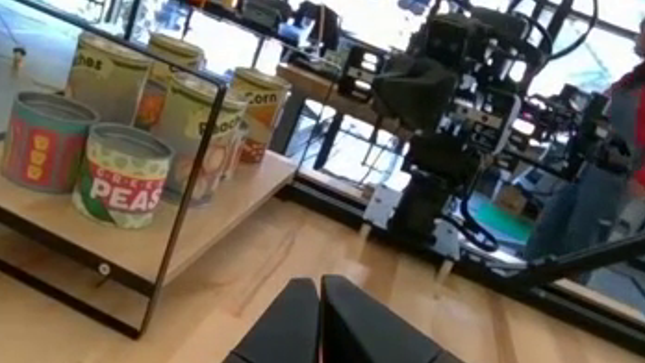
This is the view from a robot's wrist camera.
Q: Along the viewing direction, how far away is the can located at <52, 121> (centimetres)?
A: Estimated at 42.8 centimetres.
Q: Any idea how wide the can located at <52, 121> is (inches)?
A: About 2.2 inches across.
